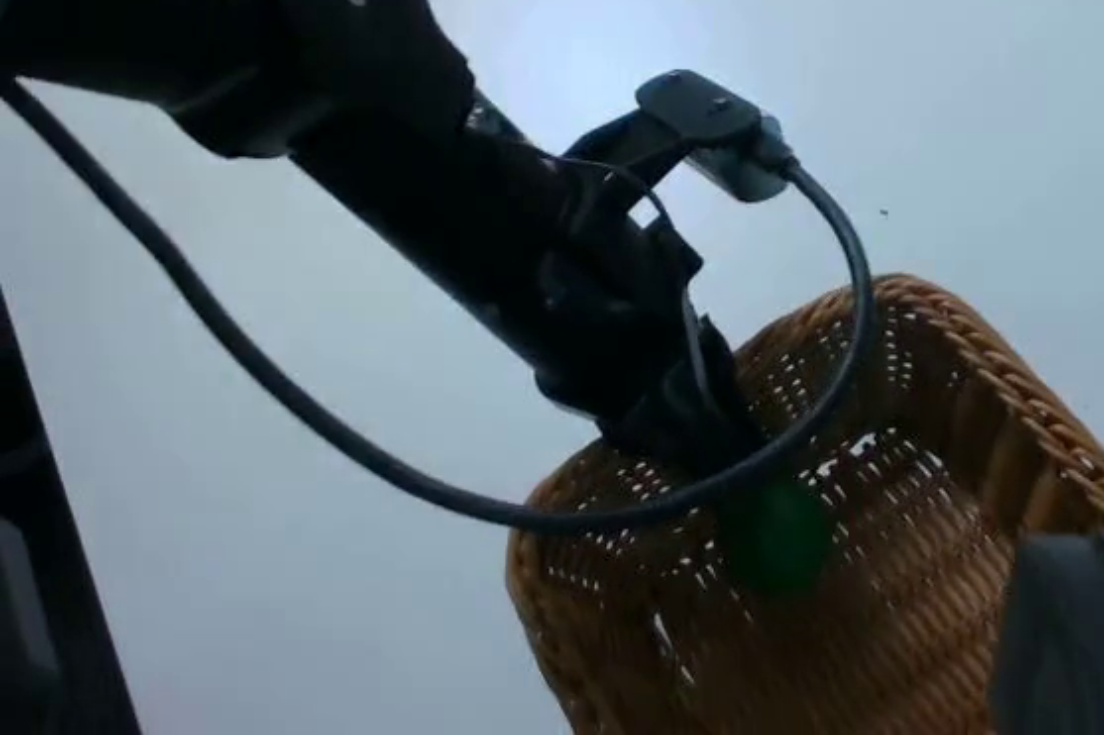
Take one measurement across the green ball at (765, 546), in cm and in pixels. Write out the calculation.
Actual size ≈ 4.8 cm
Endpoints: (728, 563), (829, 518)
Apparent size = sqrt((829 - 728)^2 + (563 - 518)^2) = 111 px
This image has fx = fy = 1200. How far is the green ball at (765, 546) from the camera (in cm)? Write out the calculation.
Distance = focal length * actual size / apparent size = 1200 * 4.8 / 111 = 51.9 cm
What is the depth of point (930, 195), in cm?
63.7
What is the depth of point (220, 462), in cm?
61.3
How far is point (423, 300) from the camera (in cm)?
64.6
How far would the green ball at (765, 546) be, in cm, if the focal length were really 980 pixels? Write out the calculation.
Distance = focal length * actual size / apparent size = 980 * 4.8 / 111 = 42.4 cm
